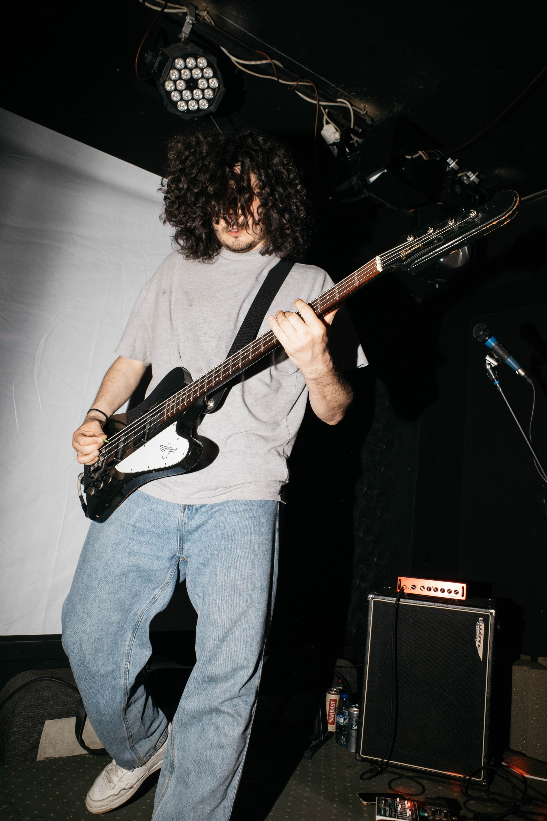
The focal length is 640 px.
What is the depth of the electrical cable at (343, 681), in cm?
286.0
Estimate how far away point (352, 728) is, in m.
2.554
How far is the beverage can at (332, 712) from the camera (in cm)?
278.9
